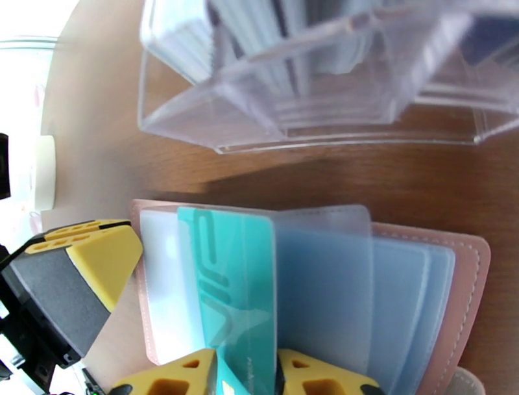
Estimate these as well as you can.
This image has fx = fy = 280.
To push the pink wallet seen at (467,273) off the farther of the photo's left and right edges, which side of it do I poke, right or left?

right

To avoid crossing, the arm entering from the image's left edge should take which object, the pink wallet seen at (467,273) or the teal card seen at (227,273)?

the teal card

